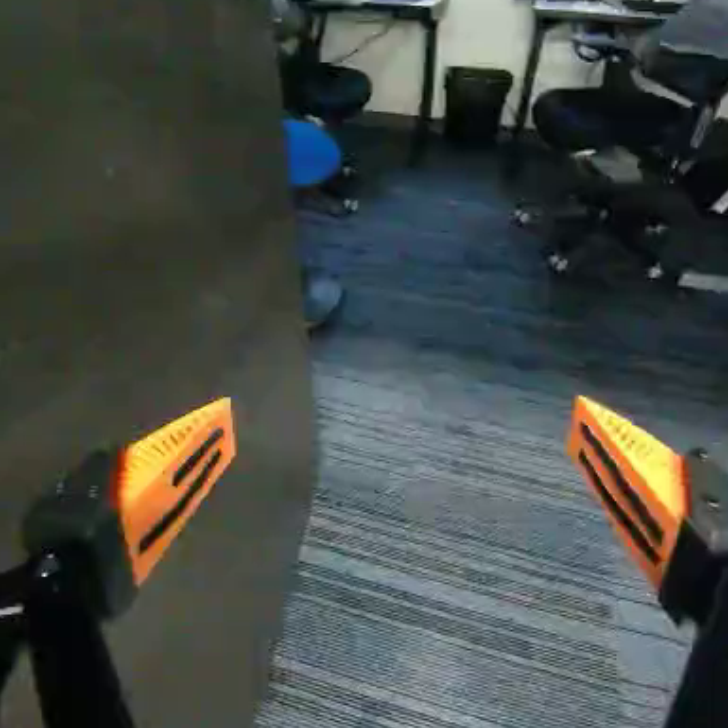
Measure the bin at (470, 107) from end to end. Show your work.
True size ~ 31.8 cm
Edge pixels: (445, 107), (502, 107)
Size in pixels = 502 - 445 = 57 px
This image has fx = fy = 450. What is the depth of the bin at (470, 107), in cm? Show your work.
Distance from the camera = focal length * true size / size in pixels = 450 * 31.8 / 57 = 251.1 cm
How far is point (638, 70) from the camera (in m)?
1.611
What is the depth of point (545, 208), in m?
2.129
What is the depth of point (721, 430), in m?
1.201
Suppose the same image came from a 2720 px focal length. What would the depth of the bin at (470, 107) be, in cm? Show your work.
Distance from the camera = focal length * true size / size in pixels = 2720 * 31.8 / 57 = 1517.5 cm
